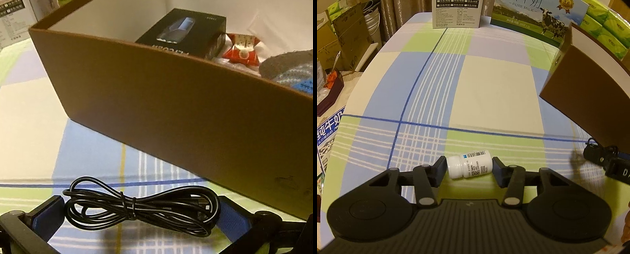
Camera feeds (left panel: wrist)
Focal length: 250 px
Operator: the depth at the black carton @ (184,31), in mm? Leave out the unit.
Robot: 286
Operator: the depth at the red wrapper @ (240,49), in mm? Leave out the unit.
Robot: 291
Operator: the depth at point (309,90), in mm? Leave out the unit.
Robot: 204
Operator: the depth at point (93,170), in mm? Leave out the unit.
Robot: 230
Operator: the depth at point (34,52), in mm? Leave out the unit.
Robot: 391
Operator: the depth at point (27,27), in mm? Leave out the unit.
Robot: 413
